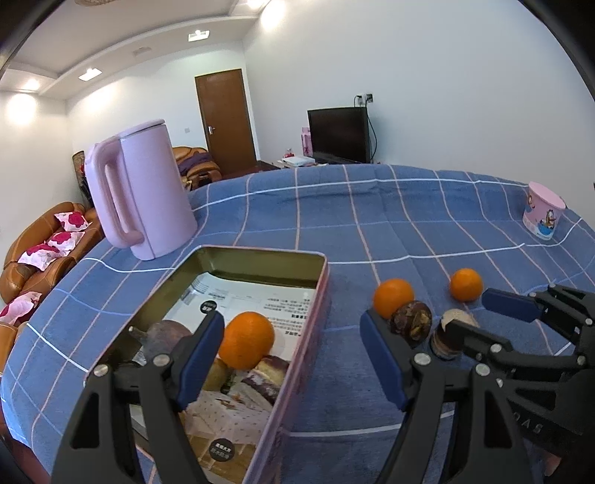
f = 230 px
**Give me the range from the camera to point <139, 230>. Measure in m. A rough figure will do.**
0.30

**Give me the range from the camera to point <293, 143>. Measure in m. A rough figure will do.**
2.70

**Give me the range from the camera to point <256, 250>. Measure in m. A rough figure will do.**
0.22

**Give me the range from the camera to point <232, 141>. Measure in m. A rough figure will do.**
3.80

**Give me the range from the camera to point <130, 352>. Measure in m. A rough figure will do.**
0.15

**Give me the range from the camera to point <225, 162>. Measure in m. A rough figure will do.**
3.92

